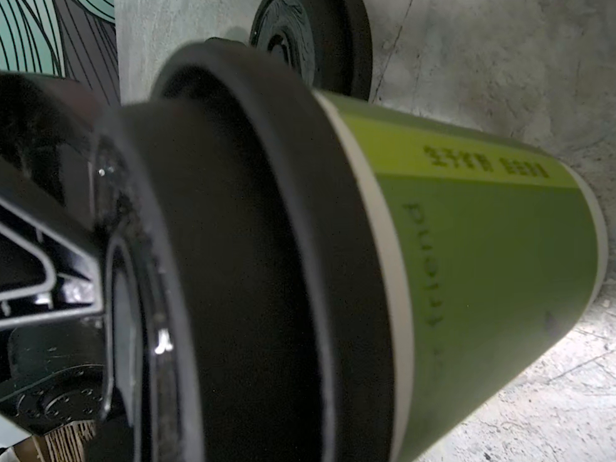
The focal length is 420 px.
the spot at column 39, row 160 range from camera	5.9 inches
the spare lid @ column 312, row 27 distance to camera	7.5 inches
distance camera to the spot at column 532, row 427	5.6 inches
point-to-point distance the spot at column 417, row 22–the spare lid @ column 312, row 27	1.8 inches
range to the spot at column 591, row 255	4.3 inches
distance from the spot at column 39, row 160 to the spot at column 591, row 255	6.7 inches
